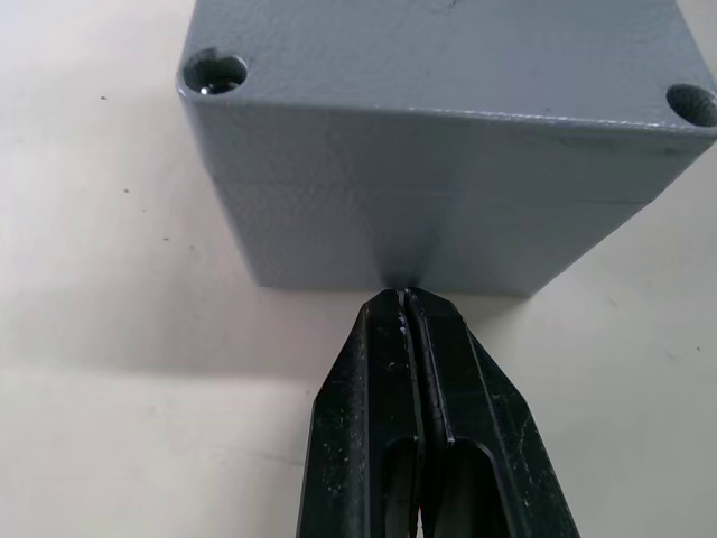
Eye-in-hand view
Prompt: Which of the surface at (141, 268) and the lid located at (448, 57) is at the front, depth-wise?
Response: the lid located at (448, 57)

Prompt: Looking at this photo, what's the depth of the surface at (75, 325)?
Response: 9.8 cm

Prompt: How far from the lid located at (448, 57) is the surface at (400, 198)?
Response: 2.0 cm

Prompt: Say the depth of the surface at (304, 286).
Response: 9.9 cm

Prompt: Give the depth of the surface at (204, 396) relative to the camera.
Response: 9.4 cm

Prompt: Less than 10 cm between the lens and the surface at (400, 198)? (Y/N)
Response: Y

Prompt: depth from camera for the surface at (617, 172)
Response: 6.3 cm

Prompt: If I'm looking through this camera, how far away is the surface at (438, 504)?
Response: 6.0 cm

